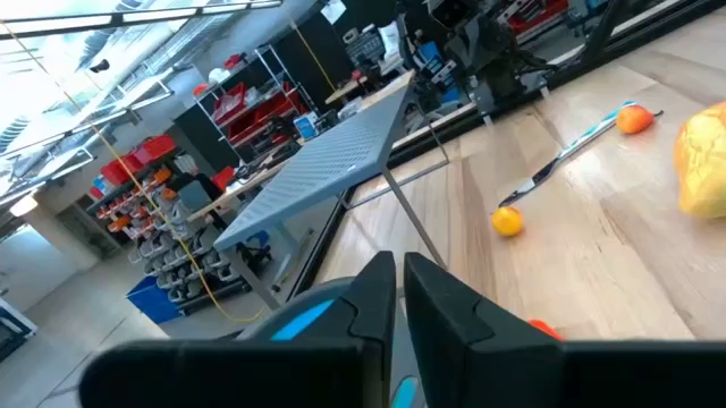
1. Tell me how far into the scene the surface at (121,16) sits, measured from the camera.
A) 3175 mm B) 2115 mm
A
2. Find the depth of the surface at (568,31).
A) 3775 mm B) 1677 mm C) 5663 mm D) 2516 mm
A
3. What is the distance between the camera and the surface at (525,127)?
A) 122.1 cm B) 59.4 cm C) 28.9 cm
B
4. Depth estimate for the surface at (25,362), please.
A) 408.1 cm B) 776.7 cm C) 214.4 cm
A
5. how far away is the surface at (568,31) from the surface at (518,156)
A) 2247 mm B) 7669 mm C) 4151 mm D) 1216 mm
C
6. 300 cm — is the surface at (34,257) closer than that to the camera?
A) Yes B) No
B
